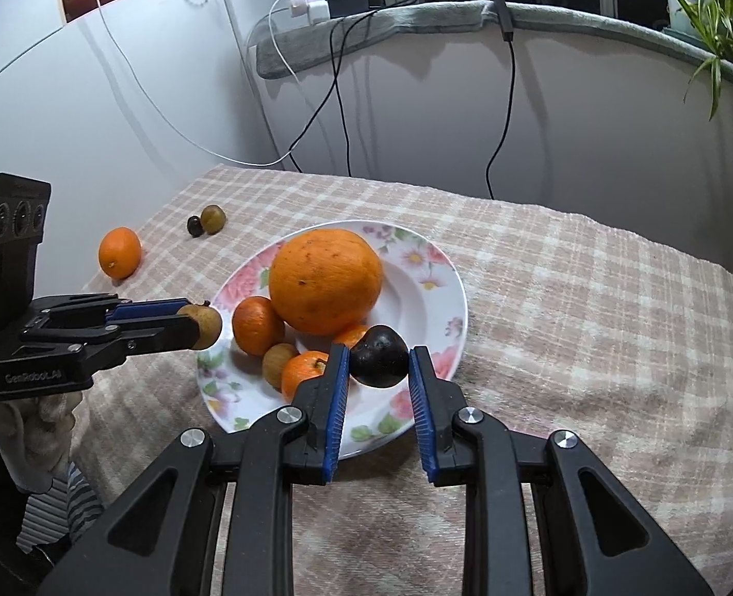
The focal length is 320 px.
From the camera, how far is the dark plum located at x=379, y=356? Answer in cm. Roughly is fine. 12 cm
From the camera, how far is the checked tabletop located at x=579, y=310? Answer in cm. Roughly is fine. 19 cm
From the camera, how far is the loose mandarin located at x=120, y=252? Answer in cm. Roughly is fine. 31 cm
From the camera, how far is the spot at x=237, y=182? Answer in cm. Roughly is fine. 44 cm
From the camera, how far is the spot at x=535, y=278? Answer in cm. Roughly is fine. 22 cm
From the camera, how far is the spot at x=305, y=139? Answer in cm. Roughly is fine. 57 cm
